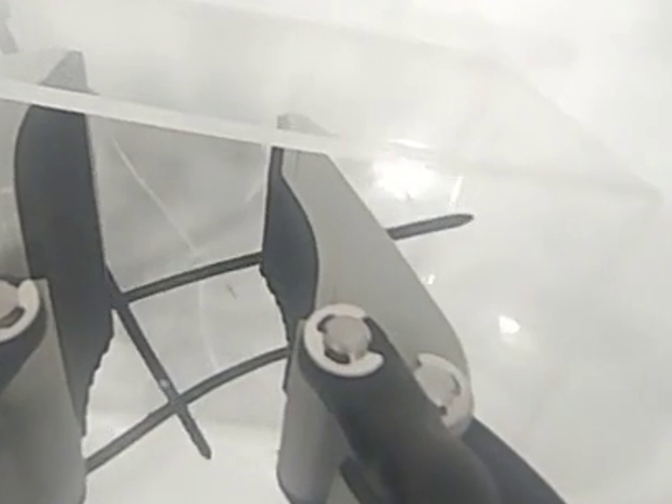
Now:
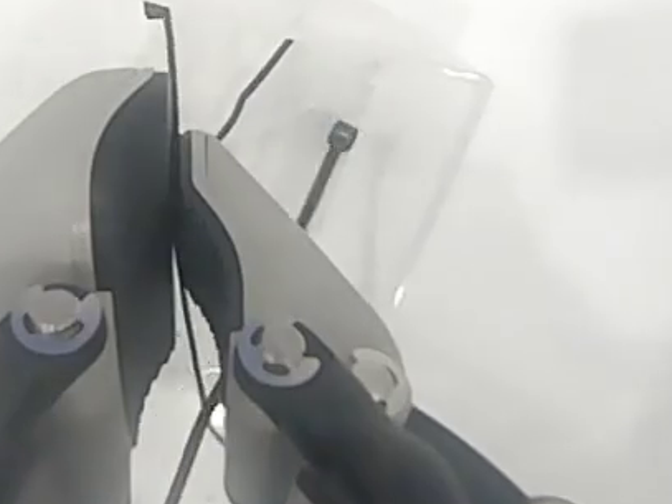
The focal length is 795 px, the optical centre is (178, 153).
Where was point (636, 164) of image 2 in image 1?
out of view
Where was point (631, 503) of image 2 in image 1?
out of view
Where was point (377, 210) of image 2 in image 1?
[436, 122]
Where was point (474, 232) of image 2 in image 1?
[549, 133]
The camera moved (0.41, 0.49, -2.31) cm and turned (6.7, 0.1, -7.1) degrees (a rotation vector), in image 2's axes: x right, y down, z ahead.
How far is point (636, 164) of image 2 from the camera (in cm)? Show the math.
In image 1: out of view, so can't triangulate
Estimated depth ≈ 16.0 cm
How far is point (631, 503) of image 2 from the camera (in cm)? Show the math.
In image 1: out of view, so can't triangulate
Estimated depth ≈ 18.9 cm
